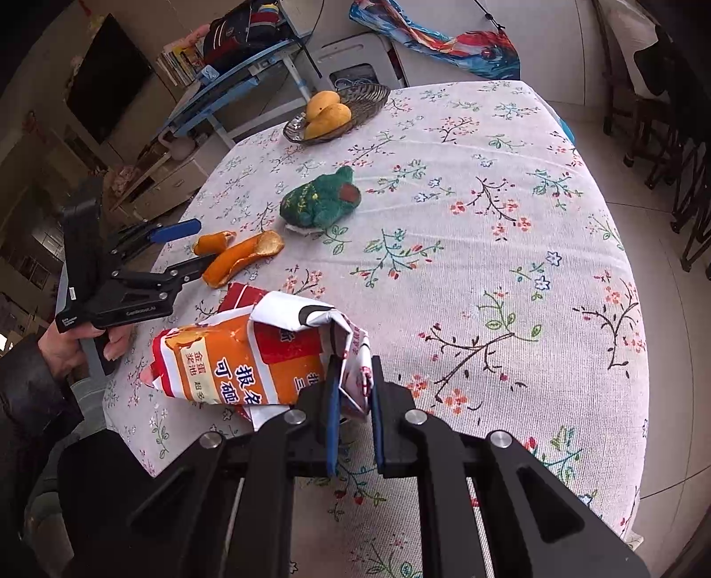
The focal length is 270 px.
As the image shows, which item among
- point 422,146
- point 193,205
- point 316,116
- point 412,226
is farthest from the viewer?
point 193,205

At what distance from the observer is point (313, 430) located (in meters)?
0.071

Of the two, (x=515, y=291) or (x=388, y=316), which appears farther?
(x=388, y=316)

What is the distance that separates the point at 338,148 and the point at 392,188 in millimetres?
111

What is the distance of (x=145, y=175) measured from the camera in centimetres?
136.0

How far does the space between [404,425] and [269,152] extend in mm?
377

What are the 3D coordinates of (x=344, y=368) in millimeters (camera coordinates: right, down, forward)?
(-4, 26, 98)

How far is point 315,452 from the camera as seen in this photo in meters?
0.063

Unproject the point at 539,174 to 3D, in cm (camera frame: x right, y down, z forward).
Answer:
(13.2, -8.9, 14.9)

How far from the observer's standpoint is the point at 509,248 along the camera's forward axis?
0.136 meters

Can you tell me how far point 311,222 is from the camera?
0.633 feet

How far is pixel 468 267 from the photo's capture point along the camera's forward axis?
0.463ft

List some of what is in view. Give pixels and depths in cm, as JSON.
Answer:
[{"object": "blue desk", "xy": [240, 76], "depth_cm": 71.0}, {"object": "short peel", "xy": [213, 242], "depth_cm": 23.1}, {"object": "long peel", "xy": [244, 257], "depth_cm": 20.9}]

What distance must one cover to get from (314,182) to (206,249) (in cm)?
12.6

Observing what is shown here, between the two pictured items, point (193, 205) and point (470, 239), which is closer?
point (470, 239)

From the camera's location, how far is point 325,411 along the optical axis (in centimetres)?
7.6

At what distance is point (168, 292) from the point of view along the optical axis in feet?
0.590

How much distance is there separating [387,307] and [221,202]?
28.4cm
